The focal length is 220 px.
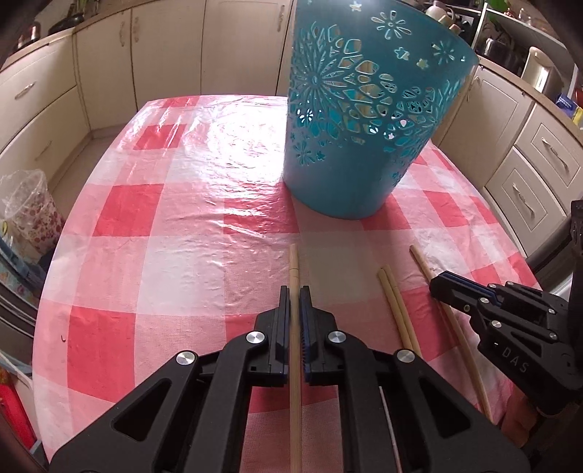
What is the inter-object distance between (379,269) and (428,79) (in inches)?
5.12

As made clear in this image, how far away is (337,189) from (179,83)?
43.17 inches

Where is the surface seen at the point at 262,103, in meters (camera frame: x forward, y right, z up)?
(0.292, -0.040, 0.199)

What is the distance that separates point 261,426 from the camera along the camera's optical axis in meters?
0.08

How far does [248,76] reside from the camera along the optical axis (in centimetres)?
83.6

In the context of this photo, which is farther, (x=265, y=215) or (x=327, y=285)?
(x=265, y=215)

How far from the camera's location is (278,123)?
258 millimetres

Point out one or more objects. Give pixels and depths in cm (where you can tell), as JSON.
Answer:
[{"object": "teal cut-out basket", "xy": [364, 120], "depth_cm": 10.5}, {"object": "flowered cup", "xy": [32, 211]}, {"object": "red-checked tablecloth", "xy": [182, 233], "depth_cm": 14.3}, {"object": "wooden chopstick", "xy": [293, 265], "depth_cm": 14.2}]

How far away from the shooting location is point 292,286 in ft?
0.42

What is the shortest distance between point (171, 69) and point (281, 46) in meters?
0.52

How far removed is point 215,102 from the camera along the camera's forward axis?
0.28m

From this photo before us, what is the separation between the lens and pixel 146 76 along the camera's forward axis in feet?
2.29

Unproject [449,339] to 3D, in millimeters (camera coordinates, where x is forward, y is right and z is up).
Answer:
(123, 120, -78)

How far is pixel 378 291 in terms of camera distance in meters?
0.14

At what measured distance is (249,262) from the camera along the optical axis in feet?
0.46

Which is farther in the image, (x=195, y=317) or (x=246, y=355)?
(x=195, y=317)

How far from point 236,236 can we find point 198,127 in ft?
0.54

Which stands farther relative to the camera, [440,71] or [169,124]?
[169,124]
